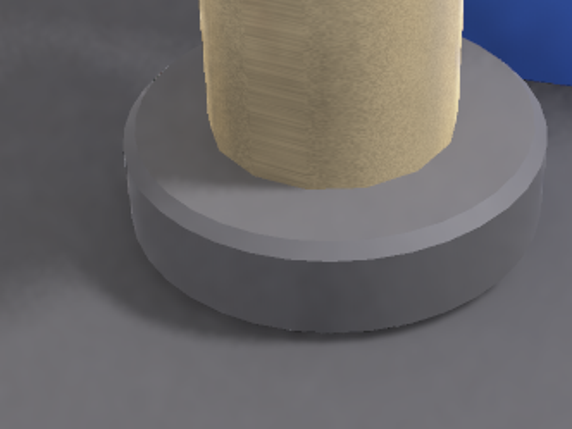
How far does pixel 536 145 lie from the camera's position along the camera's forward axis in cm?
43.4

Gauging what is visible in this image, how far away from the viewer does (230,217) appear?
1.343 ft

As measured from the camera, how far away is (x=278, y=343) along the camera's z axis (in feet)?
1.373

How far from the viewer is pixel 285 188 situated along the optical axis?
0.419m

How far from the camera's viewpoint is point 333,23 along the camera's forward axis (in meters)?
0.384

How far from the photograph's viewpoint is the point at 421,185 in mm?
418

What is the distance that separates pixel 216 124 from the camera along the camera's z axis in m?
0.431

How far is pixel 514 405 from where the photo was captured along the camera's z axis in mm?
396
